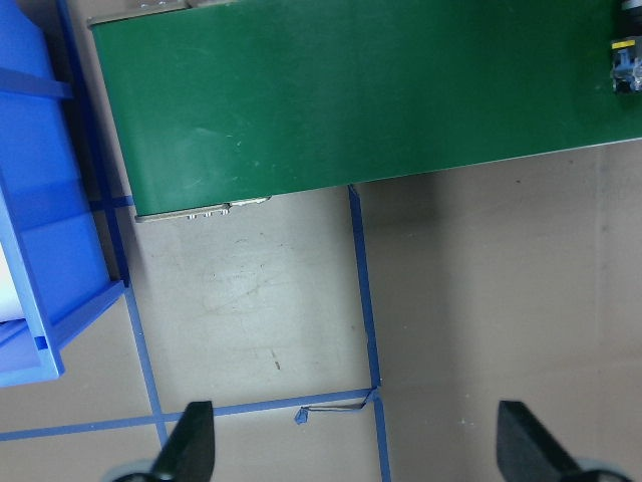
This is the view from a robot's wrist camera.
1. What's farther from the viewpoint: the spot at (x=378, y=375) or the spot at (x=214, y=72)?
spot at (x=378, y=375)
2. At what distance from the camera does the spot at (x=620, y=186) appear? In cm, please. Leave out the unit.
45.5
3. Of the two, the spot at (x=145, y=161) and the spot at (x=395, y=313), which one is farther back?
spot at (x=395, y=313)
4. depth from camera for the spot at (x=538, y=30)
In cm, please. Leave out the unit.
35.9
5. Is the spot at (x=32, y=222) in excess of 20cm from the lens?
Yes
